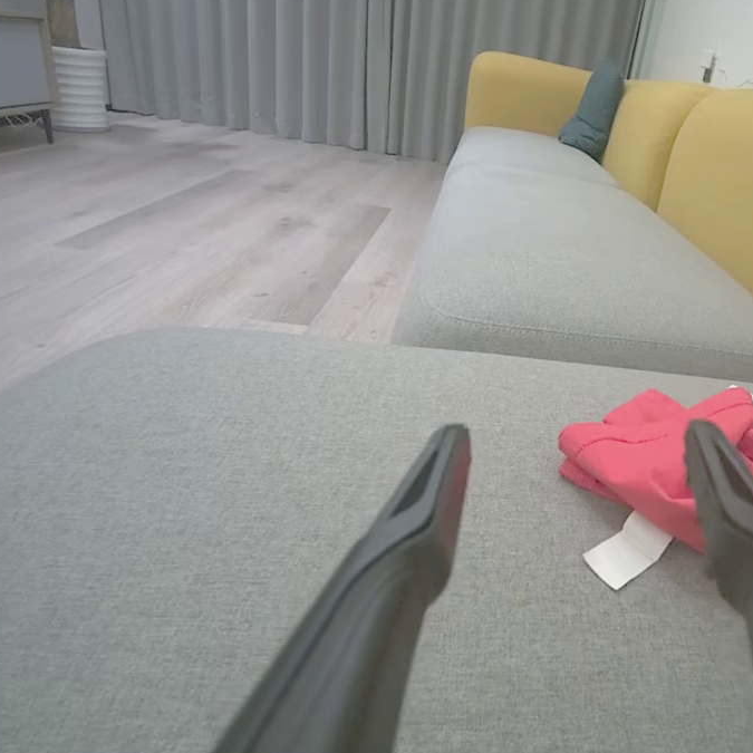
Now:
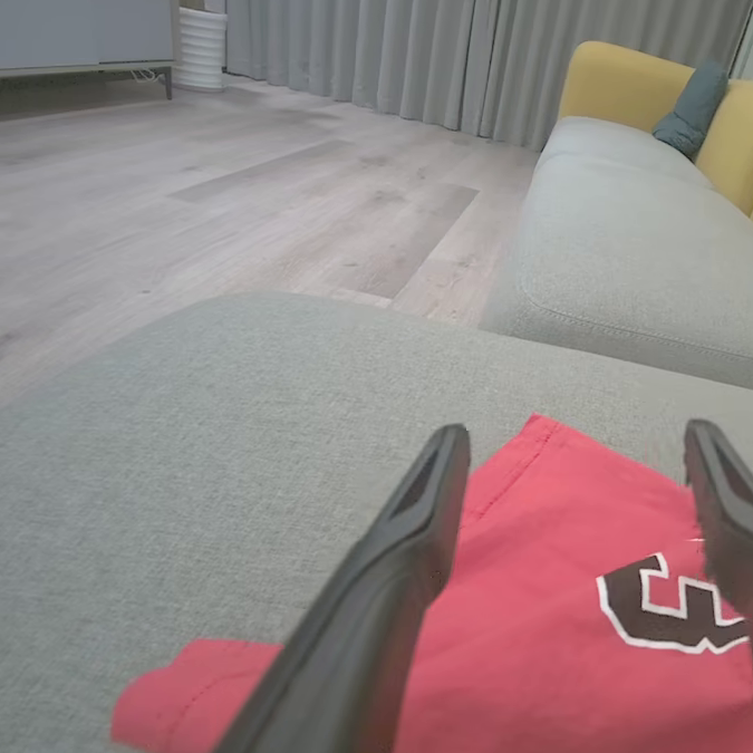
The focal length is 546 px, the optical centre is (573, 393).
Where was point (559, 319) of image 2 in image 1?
[465, 325]
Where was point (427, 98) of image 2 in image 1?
[329, 120]
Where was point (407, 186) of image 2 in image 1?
[315, 211]
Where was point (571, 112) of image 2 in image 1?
[476, 122]
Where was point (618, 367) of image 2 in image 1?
[517, 363]
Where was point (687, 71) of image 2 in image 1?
[585, 75]
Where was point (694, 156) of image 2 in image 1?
[600, 157]
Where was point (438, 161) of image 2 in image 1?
[346, 182]
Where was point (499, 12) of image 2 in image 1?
[393, 29]
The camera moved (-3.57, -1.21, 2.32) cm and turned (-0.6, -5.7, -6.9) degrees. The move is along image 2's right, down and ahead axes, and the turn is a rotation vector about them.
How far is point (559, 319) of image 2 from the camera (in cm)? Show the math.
Match in image 1: (465, 325)
Lens distortion: small
Without the rotation = (465, 325) rotated by (0.6, 5.7, 6.9) degrees = (529, 311)
Shift in x = 529 - 559 = -30 px
Pixels from centre = 529 - 573 = -44 px
Depth = (focal length * move right - pixels from centre * move ahead) / shift = (546 * (-3.57) - (-44) * 2.32) / (-30) = (-1949.22 - (-102.08)) / (-30) = -1847.14 / (-30) = 61.6 cm
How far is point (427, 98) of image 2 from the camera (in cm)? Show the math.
Match in image 1: (329, 120)
Lens distortion: small
Without the rotation = (329, 120) rotated by (0.6, 5.7, 6.9) degrees = (424, 99)
Shift in x = 424 - 427 = -3 px, too small to triangulate
Depth: about 336.5 cm
